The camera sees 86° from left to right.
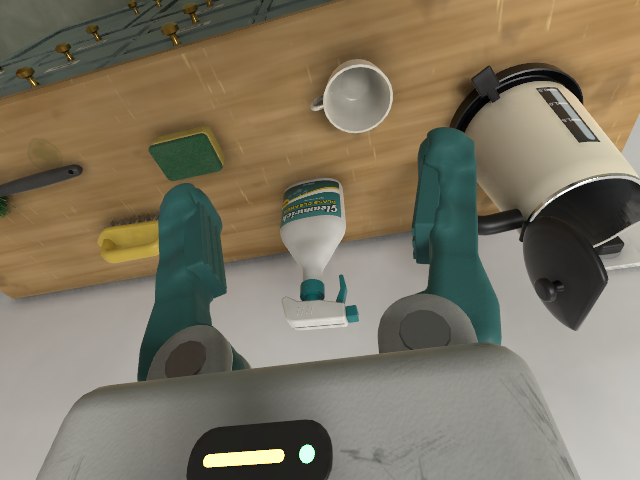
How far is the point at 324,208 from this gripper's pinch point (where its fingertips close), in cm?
40.5

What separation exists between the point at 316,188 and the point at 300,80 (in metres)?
0.17

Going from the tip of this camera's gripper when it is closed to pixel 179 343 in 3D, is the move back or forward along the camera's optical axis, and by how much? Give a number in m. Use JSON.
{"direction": "back", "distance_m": 0.045}

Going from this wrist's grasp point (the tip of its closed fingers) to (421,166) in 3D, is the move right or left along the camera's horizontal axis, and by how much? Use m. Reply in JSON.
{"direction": "right", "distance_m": 0.034}

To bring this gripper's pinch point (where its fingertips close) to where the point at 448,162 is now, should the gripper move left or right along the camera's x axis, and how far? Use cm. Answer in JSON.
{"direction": "right", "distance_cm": 3.9}

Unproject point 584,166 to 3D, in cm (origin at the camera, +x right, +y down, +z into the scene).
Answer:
(26.8, -7.4, 34.4)

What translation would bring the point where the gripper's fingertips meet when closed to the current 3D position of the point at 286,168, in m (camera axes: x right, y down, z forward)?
(-0.053, -0.099, 0.451)

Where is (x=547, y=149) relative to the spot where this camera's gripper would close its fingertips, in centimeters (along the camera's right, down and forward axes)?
(25.3, -7.9, 25.3)

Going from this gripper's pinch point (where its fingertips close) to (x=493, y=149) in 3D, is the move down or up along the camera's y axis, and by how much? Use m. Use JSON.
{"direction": "up", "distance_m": 0.094}

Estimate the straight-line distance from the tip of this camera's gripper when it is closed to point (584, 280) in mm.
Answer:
295

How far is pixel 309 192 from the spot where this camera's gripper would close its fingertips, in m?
0.44

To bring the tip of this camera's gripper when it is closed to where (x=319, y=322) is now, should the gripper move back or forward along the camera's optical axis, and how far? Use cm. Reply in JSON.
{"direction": "forward", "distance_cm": 29.5}

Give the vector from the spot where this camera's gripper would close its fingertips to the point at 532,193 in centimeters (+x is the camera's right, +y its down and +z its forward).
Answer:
(23.5, -3.0, 25.0)

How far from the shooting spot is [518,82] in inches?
17.62

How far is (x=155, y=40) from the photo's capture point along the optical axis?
0.57 metres

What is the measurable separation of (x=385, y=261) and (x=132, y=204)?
1.587ft

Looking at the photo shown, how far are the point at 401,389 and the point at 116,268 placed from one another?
0.85m

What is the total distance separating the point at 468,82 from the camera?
47.3 centimetres

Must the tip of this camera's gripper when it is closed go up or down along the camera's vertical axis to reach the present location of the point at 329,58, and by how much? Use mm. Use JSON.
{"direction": "up", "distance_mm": 219}

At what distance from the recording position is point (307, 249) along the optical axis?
485 millimetres
